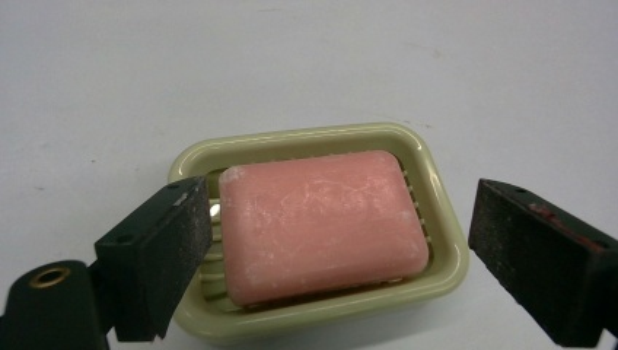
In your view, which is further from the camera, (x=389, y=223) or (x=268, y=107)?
(x=268, y=107)

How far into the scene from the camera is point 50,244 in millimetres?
149

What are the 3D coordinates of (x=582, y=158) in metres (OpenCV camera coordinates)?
(0.175, -0.011, 0.201)

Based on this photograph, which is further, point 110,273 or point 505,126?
point 505,126

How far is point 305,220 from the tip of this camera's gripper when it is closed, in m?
0.015

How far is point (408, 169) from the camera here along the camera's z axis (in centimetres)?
15.8

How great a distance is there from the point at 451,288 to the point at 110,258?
11.9cm

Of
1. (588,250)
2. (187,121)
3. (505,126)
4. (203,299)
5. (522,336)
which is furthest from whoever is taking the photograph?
(505,126)

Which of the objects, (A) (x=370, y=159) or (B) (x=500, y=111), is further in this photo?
(B) (x=500, y=111)

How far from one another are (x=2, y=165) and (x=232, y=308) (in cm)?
15.1

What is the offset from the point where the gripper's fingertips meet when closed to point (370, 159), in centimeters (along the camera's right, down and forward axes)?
(1.6, -1.4, 2.0)

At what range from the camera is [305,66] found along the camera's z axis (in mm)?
217

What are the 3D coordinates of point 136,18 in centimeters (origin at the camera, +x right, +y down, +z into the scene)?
(-12.3, -11.2, 22.4)

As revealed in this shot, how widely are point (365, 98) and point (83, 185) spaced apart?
0.558 ft

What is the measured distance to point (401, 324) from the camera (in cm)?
14.6

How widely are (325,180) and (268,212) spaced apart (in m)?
0.026

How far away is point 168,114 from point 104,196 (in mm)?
58

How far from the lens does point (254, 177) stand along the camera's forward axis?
12.4 cm

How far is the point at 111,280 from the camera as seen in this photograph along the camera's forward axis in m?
0.063

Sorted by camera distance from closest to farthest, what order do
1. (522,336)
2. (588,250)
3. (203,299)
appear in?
(588,250)
(203,299)
(522,336)

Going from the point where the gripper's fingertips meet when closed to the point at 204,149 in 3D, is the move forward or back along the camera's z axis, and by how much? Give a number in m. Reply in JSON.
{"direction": "forward", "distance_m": 0.030}

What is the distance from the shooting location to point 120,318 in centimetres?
6.5

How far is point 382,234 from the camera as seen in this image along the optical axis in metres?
0.119

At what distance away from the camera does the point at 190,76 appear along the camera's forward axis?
0.204 metres

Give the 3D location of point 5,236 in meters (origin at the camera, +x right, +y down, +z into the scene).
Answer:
(-0.144, 0.029, 0.149)

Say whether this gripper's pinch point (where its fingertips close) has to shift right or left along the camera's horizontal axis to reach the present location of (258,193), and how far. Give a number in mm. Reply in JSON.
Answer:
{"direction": "left", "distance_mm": 29}

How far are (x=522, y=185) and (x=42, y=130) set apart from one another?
27.9cm
